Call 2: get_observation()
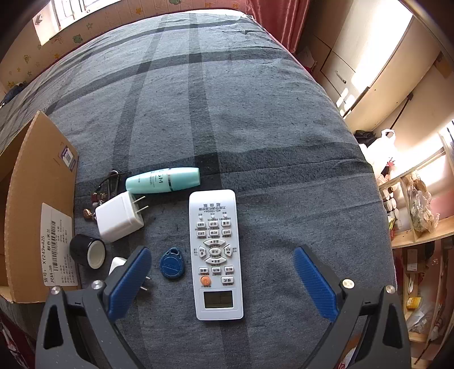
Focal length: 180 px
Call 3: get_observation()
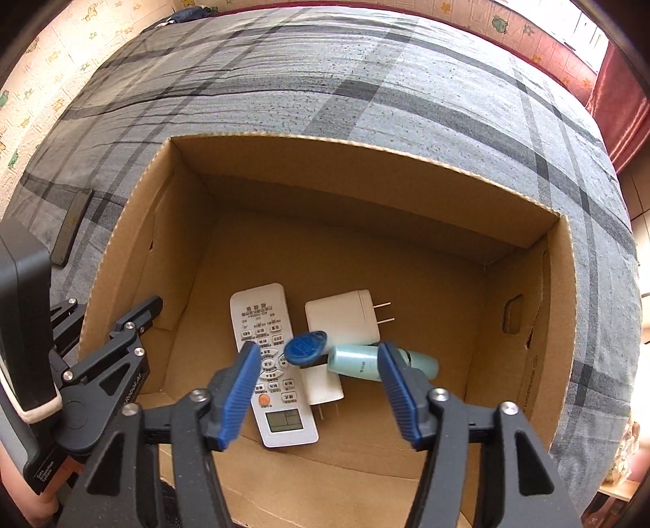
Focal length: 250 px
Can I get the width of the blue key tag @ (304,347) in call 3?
Edge to edge, the blue key tag @ (304,347) in call 3 spans 2.9 cm.
